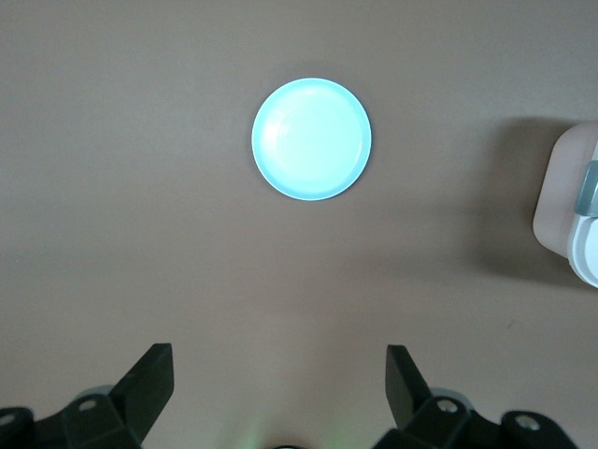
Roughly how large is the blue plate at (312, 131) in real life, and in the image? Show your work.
Actual size ≈ 18.4 cm
Edges: (311, 79), (311, 199)
Apparent size = 199 - 79 = 120 px
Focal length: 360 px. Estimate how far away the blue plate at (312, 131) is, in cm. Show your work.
Distance from the camera = focal length × actual size / apparent size = 360 × 18.4 / 120 = 55.2 cm
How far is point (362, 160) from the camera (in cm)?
56.7
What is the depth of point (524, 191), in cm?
57.0
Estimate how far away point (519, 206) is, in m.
0.575
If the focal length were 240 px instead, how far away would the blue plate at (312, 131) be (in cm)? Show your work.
Distance from the camera = focal length × actual size / apparent size = 240 × 18.4 / 120 = 36.8 cm
